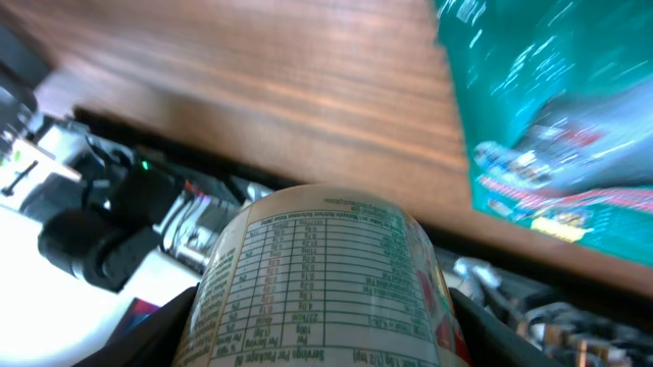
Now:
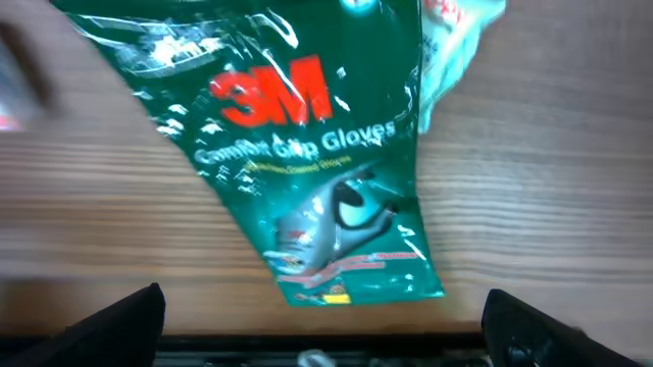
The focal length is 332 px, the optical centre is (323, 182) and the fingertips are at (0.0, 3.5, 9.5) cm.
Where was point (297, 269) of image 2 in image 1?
[531, 184]
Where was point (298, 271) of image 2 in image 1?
[530, 186]
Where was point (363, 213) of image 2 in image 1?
out of view
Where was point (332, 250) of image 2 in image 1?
[619, 176]
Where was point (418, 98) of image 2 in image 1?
out of view
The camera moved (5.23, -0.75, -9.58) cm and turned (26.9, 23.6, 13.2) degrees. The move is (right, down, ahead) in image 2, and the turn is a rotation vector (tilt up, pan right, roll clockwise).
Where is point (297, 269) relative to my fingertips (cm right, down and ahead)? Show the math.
Match in image 1: (531, 184)
Lens distortion: small
Corrected for the turn = (531, 184) rotated by (-26.9, -23.6, -13.2) degrees = (394, 308)
Parallax in x = 394 - 297 = 97 px
Pixels from centre = 394 - 323 = 71 px
Depth = (focal length * move right - pixels from centre * move ahead) / parallax = (332 * 5.23 - 71 * (-9.58)) / 97 = (1736.36 - (-680.18)) / 97 = 2416.54 / 97 = 24.9 cm
Right of the camera = (x - centre x) * depth / focal length = (297 - 323) * 24.9 / 332 = -1.9 cm
Down from the camera = (y - centre y) * depth / focal length = (269 - 182) * 24.9 / 332 = 6.5 cm
Offset = (right, down, depth) - fingertips = (-1.9, 6.5, 24.9) - (0.0, 3.5, 9.5) = (-1.9, 3.0, 15.4) cm
Between the fingers? no
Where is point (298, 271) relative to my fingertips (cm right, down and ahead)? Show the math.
Match in image 1: (530, 186)
Lens distortion: small
Corrected for the turn = (530, 186) rotated by (-26.9, -23.6, -13.2) degrees = (394, 310)
Parallax in x = 394 - 298 = 96 px
Pixels from centre = 394 - 323 = 71 px
Depth = (focal length * move right - pixels from centre * move ahead) / parallax = (332 * 5.23 - 71 * (-9.58)) / 96 = (1736.36 - (-680.18)) / 96 = 2416.54 / 96 = 25.2 cm
Right of the camera = (x - centre x) * depth / focal length = (298 - 323) * 25.2 / 332 = -1.9 cm
Down from the camera = (y - centre y) * depth / focal length = (271 - 182) * 25.2 / 332 = 6.8 cm
Offset = (right, down, depth) - fingertips = (-1.9, 6.8, 25.2) - (0.0, 3.5, 9.5) = (-1.9, 3.3, 15.7) cm
Between the fingers? no
